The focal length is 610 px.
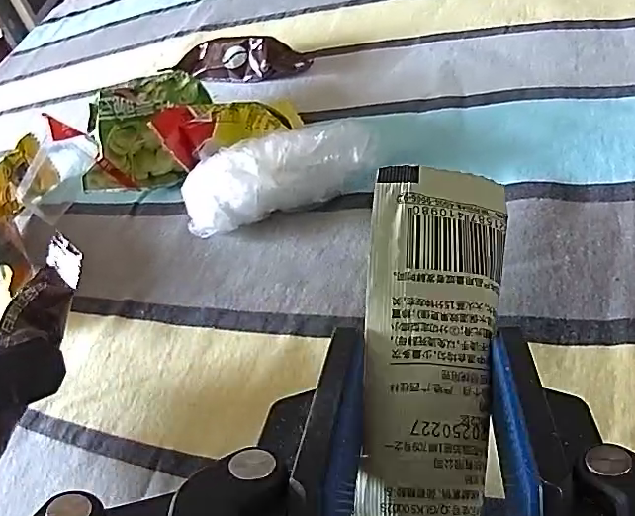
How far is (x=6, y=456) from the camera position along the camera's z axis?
7.78 inches

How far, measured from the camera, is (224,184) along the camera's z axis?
0.694ft

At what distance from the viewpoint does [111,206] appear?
272 millimetres

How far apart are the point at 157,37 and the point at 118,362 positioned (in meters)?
0.26

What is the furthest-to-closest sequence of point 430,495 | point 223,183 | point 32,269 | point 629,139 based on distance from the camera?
point 32,269 > point 223,183 > point 629,139 > point 430,495

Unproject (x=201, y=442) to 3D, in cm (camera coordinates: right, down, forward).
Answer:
(-3.6, 5.5, 17.4)

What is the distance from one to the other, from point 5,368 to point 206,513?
0.12 m

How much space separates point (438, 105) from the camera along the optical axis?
0.764 feet

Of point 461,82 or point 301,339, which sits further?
point 461,82

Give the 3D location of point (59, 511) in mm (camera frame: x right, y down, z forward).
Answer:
(-37, 36, 75)

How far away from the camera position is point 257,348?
18.9 cm

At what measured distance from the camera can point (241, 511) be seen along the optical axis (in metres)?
0.07

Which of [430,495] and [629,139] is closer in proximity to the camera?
[430,495]

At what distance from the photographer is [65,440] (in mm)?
193

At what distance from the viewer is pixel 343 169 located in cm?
20.8

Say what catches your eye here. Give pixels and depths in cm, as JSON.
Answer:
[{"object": "barcode", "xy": [451, 248], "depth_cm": 12.6}]

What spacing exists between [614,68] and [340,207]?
121 mm

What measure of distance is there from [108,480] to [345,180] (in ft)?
0.42
